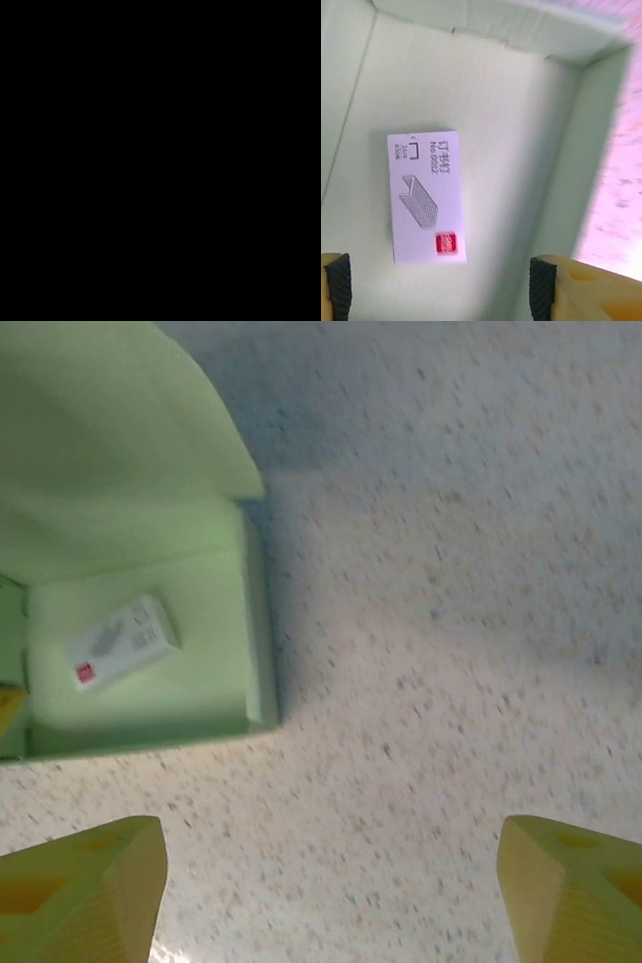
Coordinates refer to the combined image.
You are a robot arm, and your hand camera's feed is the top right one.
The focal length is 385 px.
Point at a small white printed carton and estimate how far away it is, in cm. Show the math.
Location: (425, 210)
Edge pixels: (422, 133), (430, 262)
Span in the image = √((430 − 422)² + (262 − 133)²) = 129 px
Physical span ≈ 5.4 cm
Depth = focal length × physical span / span in the image = 385 × 5.4 / 129 = 16.1 cm
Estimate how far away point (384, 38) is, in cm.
18.2
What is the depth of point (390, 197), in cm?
17.9
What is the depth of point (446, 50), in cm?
17.9
